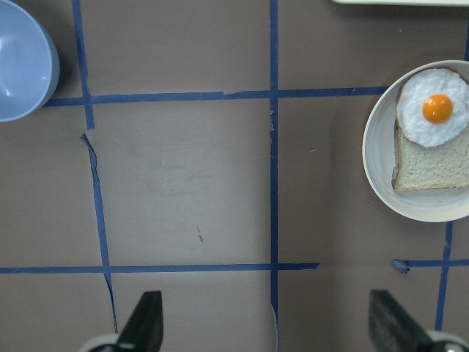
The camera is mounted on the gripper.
1. Is the gap between the gripper fingertips and the plate at pixel (432, 205) larger than 0.18 metres, measured in a straight line?
yep
2. State which way the fried egg at pixel (432, 110) must move sideways for it to be horizontally centred in the photo.
left
3. Based on the image, should the gripper go right or left to steer clear of the bread at pixel (440, 166)?
left
4. With respect to the picture, does the fried egg at pixel (432, 110) head down or up to reach the plate at pixel (432, 205)?
down
5. The bread at pixel (440, 166) is the goal: which vertical direction on screen gets the fried egg at pixel (432, 110) there?
down
